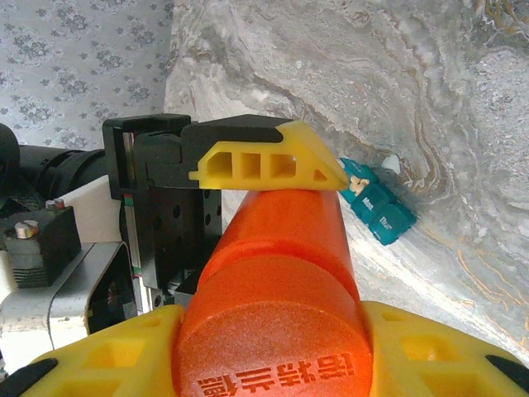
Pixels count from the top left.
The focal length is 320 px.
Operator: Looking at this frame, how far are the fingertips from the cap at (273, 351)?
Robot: 2.1 cm.
